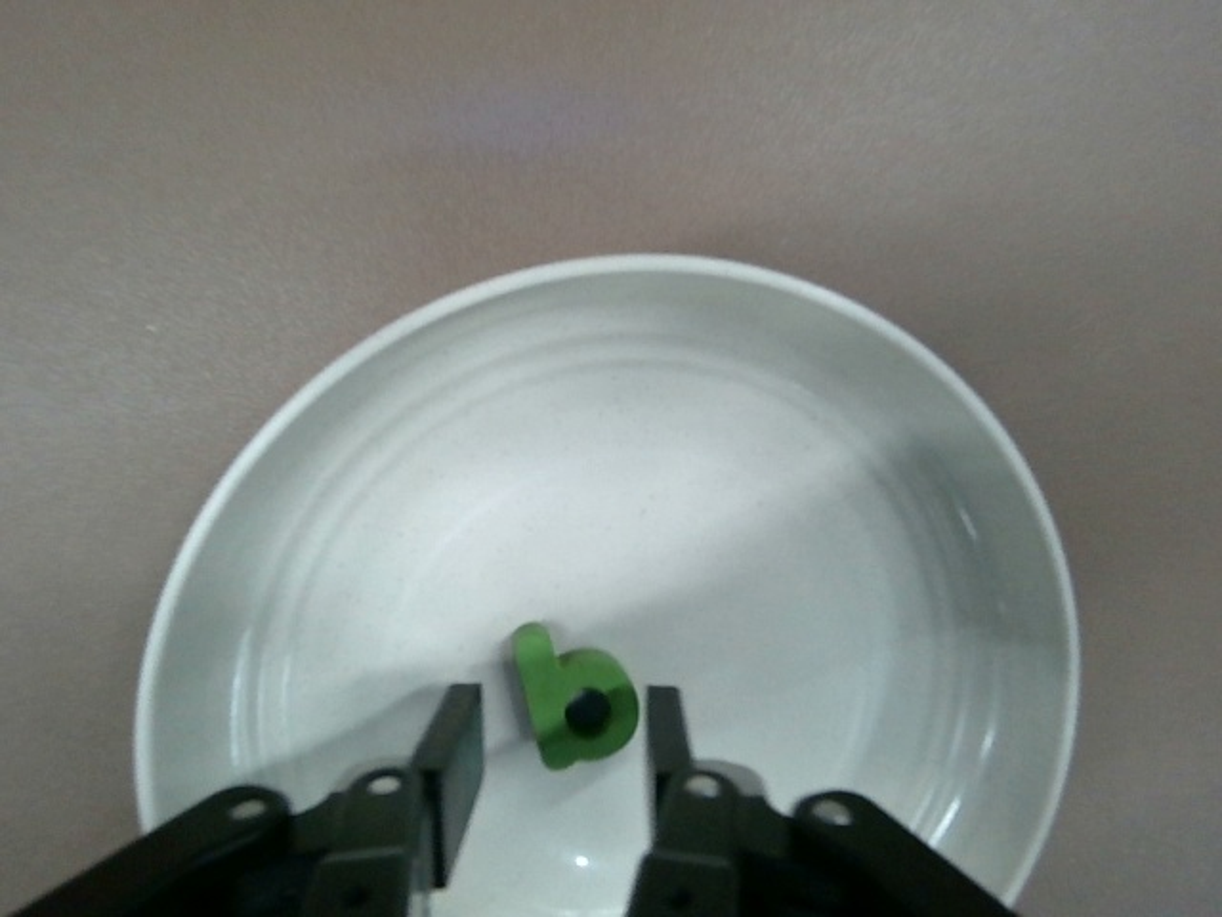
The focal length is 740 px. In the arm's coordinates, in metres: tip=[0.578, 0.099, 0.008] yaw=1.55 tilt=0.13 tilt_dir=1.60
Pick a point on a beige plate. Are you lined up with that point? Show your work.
Beige plate: pixel (344, 497)
Where the gripper would land: (567, 730)
Error right in the picture ≈ -0.045 m
Error up in the picture ≈ 0.054 m
Picture right, in the arm's axes = (cos(yaw), sin(yaw)) = (cos(1.55), sin(1.55)) = (0.021, 1.000)
Picture up, in the arm's axes = (-sin(yaw), cos(yaw)) = (-1.000, 0.021)
Move = error right · picture right + error up · picture up = -0.045 · (0.021, 1.000) + 0.054 · (-1.000, 0.021) = (-0.055, -0.044) m
Target = tip + move = (0.578, 0.099) + (-0.055, -0.044) = (0.523, 0.055) m
Distance to move = √((-0.055)² + (-0.044)²) = 0.070 m
Lined up (within 0.02 m)? 0.070 ≥ 0.02, so no
